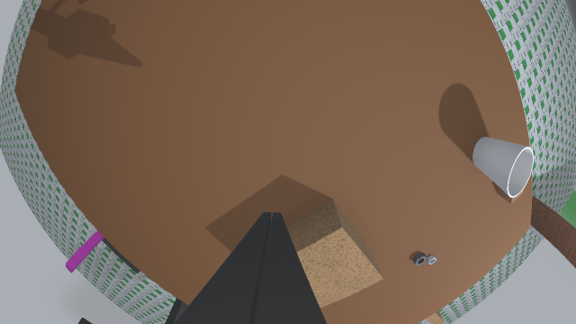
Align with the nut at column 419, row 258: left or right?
right
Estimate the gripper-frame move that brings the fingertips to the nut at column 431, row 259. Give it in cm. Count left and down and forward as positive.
(-31.1, 24.9, 15.8)
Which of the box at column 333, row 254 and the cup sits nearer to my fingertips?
box
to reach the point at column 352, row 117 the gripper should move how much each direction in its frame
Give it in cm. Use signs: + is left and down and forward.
(-8.9, -2.9, 17.2)
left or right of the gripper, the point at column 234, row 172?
left
